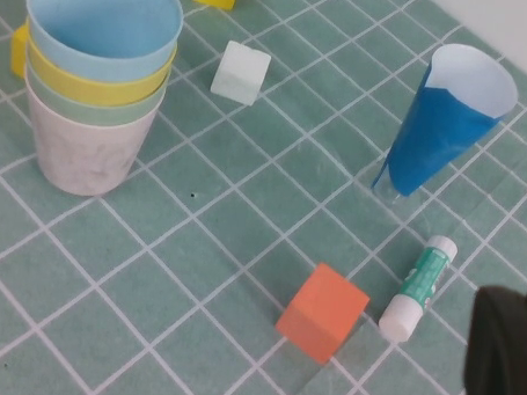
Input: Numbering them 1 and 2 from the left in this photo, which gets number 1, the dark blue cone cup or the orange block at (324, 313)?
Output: the orange block
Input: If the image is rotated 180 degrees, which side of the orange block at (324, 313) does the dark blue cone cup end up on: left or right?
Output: left
